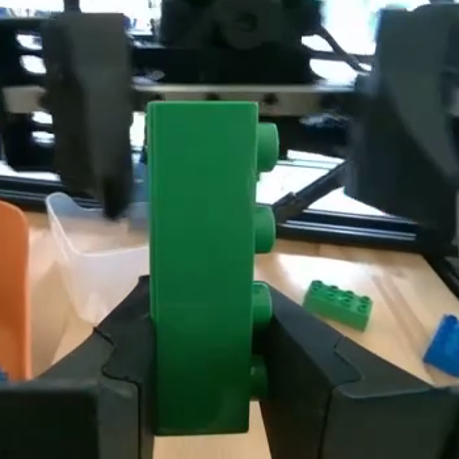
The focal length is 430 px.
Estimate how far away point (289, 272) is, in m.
0.518
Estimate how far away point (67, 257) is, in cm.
37.8
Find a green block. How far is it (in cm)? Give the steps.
Location: (202, 249)
Opposite edges: (212, 102), (212, 433)
Size in the image = 433 - 102 = 331 px
Real size ≈ 6.5 cm
Depth = focal length * real size / size in the image = 430 * 6.5 / 331 = 8.4 cm
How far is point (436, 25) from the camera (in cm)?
15.2
